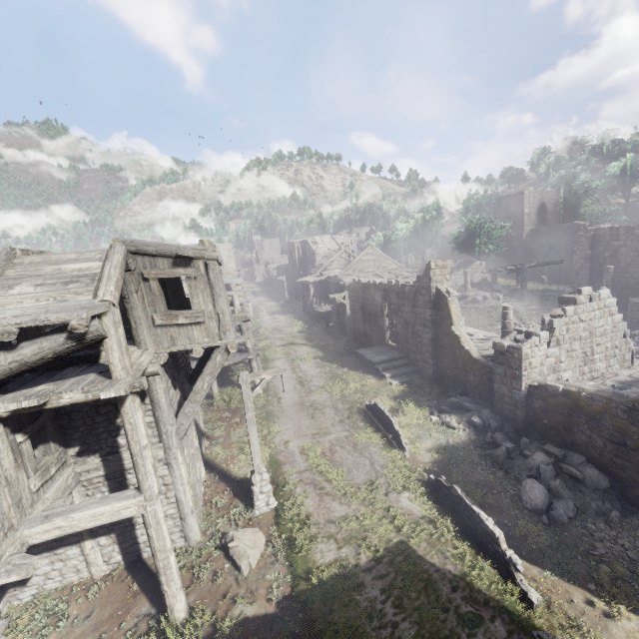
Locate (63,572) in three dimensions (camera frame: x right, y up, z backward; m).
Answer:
(-7.22, -7.14, -9.01)

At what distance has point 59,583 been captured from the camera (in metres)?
9.02

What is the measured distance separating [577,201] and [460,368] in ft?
119

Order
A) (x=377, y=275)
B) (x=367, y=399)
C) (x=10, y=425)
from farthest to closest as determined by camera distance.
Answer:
(x=377, y=275)
(x=367, y=399)
(x=10, y=425)

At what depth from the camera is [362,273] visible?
37.0 meters

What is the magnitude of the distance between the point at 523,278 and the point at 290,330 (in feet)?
76.7

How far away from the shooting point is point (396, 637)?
23.5ft

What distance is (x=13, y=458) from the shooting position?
21.6 ft

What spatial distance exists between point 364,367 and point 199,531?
13865 mm

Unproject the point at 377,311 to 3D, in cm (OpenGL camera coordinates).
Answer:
(437, 64, -2391)

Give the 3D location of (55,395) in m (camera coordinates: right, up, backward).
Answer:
(-5.32, -1.54, -6.43)

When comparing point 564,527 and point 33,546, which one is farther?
point 564,527

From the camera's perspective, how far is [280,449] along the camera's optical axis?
13.6 m

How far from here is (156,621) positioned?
8086 mm

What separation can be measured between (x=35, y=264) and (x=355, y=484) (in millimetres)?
11368

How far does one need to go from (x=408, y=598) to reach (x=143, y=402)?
855 cm

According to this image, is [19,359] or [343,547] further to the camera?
[343,547]

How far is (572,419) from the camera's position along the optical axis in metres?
11.3

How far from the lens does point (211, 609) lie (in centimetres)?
816

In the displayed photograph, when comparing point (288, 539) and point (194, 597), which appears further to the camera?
point (288, 539)

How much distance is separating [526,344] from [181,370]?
13188 millimetres

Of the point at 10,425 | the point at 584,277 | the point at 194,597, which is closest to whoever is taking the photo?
the point at 10,425

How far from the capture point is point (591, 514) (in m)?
9.80
